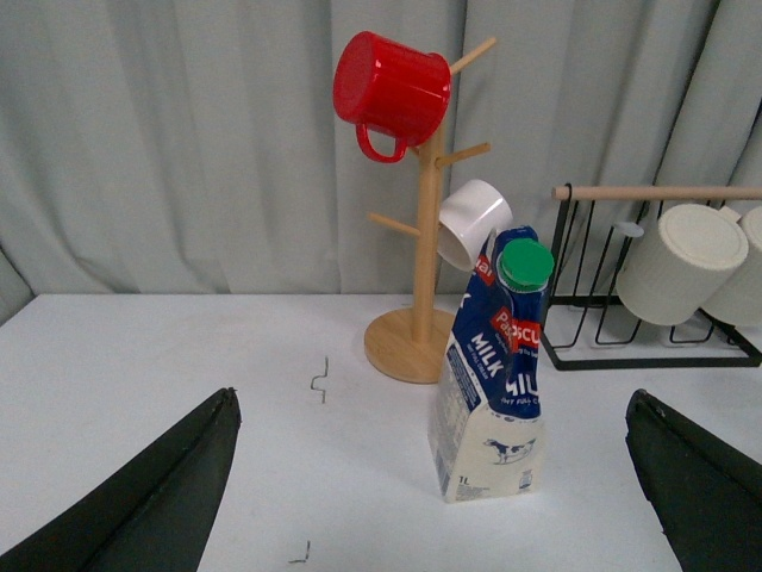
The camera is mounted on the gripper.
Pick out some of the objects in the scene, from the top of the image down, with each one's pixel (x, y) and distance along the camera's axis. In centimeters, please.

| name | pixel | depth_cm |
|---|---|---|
| red mug | [399, 91] | 34.7 |
| white cup | [469, 213] | 45.8 |
| white cup | [693, 249] | 40.6 |
| white cup | [738, 302] | 44.7 |
| black dish rack | [587, 327] | 55.9 |
| wooden mug tree | [407, 344] | 51.4 |
| milk carton | [487, 436] | 31.2 |

